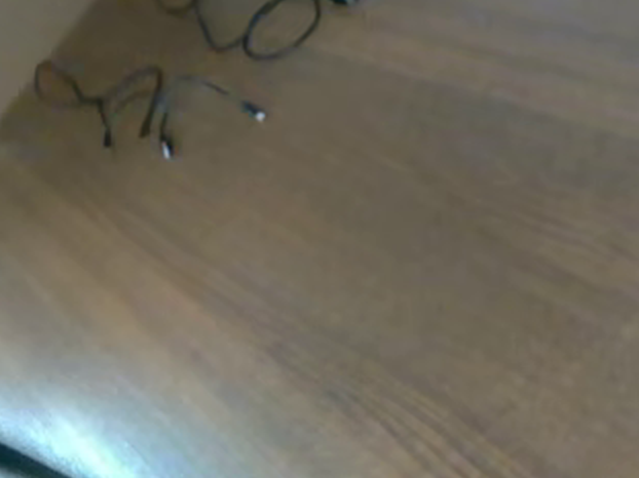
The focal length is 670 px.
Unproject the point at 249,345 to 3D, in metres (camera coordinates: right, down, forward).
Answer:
(-0.059, 0.089, 0.547)

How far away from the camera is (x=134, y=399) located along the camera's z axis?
571 mm

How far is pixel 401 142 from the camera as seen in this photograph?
58.7cm

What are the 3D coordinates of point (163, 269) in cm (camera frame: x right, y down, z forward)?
(-15.2, 3.0, 63.5)

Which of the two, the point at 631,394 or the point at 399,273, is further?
the point at 399,273

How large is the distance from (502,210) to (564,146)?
0.07 meters

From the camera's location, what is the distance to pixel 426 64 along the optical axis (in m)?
0.62

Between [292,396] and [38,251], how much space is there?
0.40m

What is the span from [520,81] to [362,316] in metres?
0.23

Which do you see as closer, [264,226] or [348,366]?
[348,366]

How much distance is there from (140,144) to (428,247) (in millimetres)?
382

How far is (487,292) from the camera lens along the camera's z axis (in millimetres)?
483

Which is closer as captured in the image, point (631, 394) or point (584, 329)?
point (631, 394)

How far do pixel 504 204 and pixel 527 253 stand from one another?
46 millimetres

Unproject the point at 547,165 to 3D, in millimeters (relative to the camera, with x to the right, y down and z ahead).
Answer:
(165, -53, 516)

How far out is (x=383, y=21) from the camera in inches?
26.57

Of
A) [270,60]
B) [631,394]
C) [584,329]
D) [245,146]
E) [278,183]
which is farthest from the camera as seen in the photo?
[270,60]

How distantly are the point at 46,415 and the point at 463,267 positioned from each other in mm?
409

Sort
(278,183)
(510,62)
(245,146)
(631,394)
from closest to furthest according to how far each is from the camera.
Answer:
(631,394) < (510,62) < (278,183) < (245,146)

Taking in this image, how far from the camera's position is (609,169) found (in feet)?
1.62

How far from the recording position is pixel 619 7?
0.56 meters

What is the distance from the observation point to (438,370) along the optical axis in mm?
468

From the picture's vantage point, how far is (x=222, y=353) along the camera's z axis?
554mm
